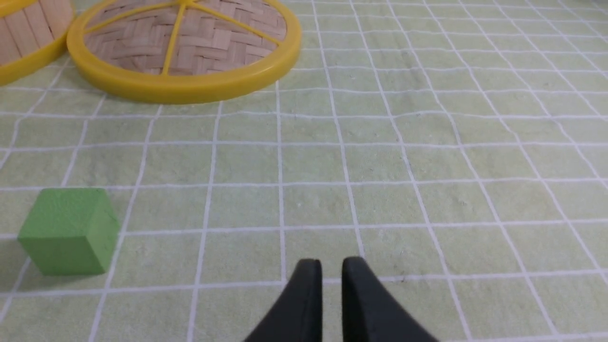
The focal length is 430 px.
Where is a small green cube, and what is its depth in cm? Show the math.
Position in the image: (67, 230)
Edges: (68, 188), (68, 275)
Apparent span = 275 - 188 = 87 px
Real span: about 4.8 cm
Depth = focal length * real span / apparent span = 430 * 4.8 / 87 = 23.7 cm
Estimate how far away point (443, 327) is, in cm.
23.0
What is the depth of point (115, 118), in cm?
34.5
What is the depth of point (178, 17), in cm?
40.3
